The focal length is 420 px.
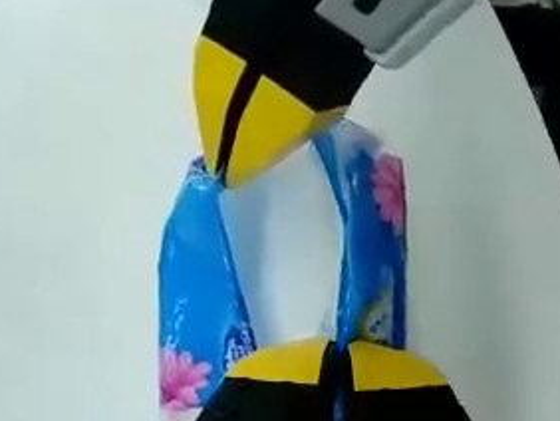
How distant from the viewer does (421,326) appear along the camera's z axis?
0.830 feet

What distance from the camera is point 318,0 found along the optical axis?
0.332 ft

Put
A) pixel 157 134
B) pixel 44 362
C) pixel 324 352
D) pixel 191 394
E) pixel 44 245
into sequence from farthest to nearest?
pixel 157 134 → pixel 44 245 → pixel 44 362 → pixel 191 394 → pixel 324 352

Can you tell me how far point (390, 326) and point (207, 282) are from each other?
2.61 inches

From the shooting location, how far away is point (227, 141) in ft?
0.45

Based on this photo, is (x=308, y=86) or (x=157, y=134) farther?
(x=157, y=134)

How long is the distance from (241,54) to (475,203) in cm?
24.6

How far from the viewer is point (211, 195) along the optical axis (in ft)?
0.51

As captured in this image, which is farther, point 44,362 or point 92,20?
point 92,20

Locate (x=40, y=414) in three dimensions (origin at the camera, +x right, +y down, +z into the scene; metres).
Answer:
(-0.160, 0.138, 0.219)

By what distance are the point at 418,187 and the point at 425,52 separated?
16.5 centimetres

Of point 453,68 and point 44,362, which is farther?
point 453,68

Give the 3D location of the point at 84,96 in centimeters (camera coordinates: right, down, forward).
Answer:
(-18.2, -9.7, 34.4)

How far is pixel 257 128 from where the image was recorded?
12.3 cm

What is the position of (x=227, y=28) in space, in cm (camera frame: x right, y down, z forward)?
(-1.7, -5.3, 11.5)

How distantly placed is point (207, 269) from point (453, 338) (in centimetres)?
17.8

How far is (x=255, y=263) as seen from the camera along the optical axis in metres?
0.28

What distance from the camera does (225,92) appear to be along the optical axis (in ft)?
0.41

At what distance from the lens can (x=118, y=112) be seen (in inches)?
13.20

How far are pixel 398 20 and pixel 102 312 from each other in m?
0.25

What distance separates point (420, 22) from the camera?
0.09 meters

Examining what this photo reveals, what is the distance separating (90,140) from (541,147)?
0.39m

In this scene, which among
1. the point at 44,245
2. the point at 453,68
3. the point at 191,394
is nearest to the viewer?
the point at 191,394
